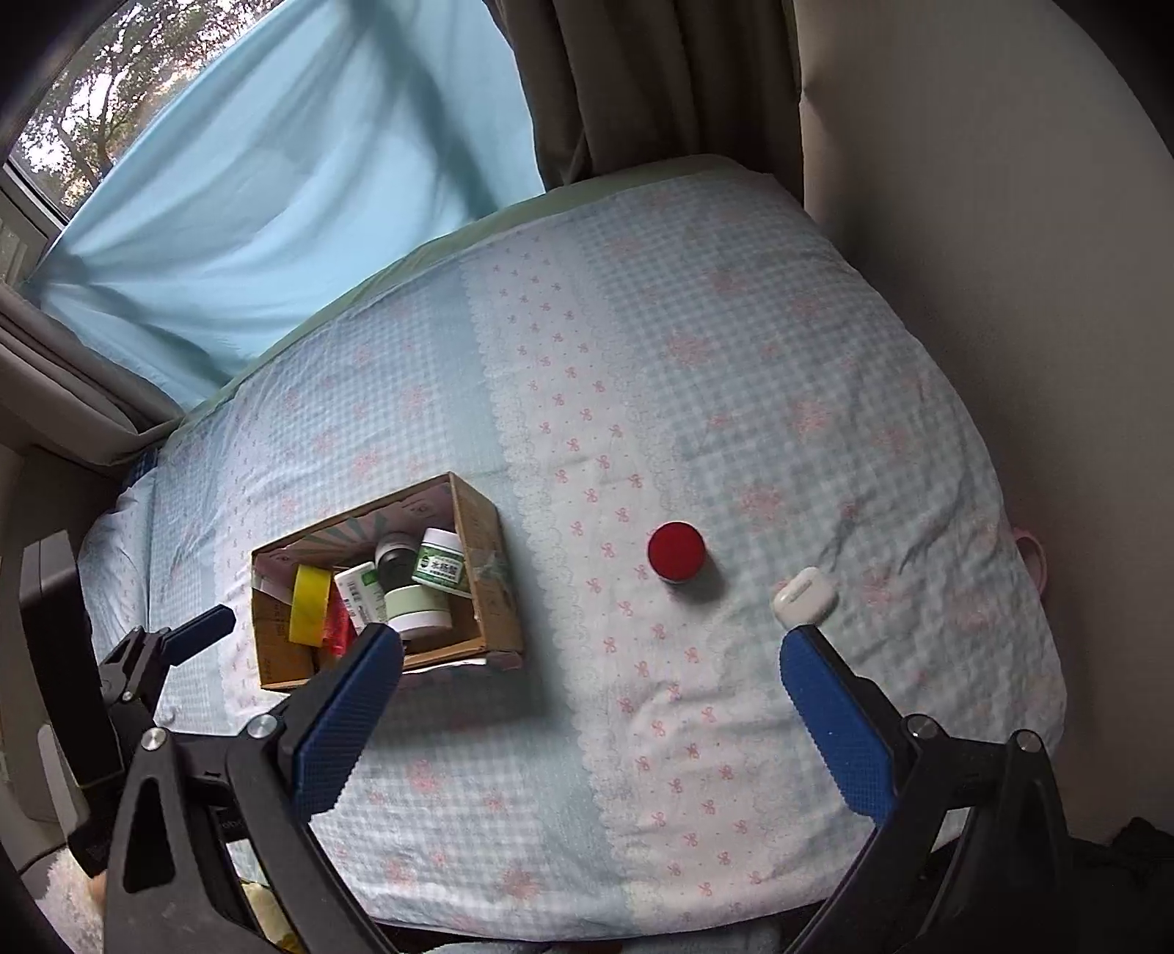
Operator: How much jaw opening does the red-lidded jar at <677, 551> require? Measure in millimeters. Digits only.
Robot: 52
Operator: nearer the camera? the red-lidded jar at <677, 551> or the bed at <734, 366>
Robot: red-lidded jar
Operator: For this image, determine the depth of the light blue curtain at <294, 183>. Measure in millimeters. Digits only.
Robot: 588
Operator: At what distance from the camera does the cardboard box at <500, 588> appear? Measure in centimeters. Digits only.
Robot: 41.5
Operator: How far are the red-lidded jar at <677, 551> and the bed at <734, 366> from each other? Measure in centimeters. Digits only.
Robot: 21.9
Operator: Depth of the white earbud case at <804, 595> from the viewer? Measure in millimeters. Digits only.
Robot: 359
